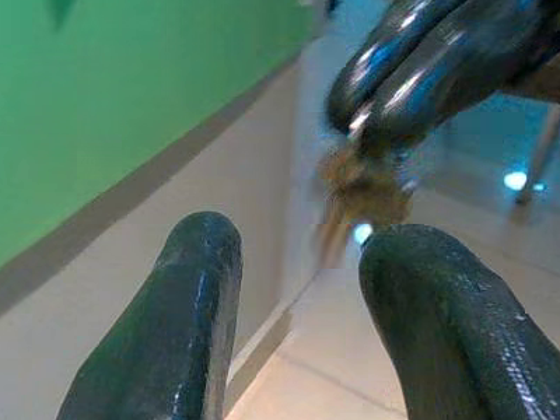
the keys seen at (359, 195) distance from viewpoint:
14.6 cm.
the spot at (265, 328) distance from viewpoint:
99.8 cm.
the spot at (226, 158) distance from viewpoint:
66.1 cm.
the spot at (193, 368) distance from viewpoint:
6.3 cm.
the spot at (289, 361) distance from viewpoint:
105.1 cm.
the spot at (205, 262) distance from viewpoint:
8.2 cm.
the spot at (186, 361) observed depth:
6.3 cm.
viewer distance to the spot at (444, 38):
14.5 cm.
